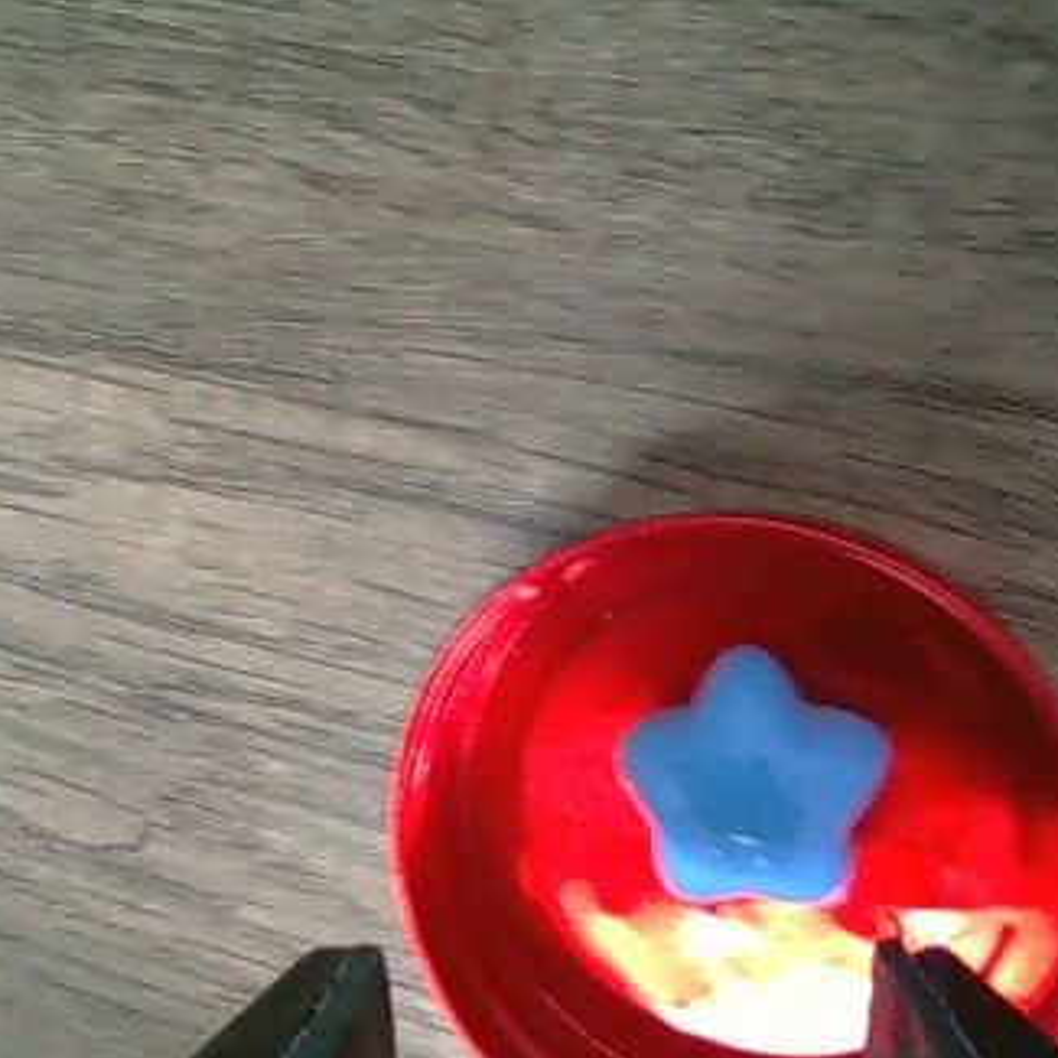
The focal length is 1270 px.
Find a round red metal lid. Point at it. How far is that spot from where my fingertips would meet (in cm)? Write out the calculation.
Where the fingertips would meet: pixel (626, 1025), depth ≈ 9.5 cm
Round red metal lid: pixel (688, 1036), depth ≈ 12.8 cm
Ahead = object depth − fingertip depth = 12.8 − 9.5 = 3.3 cm
Right of the fingertips ≈ 0.7 cm
Down from the fingertips ≈ 1.3 cm
Total distance = √(ahead² + right² + down²) = √(3.3² + 0.7² + 1.3²) = 3.6 cm
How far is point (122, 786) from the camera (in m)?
0.146
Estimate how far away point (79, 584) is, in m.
0.142
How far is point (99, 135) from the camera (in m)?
0.130
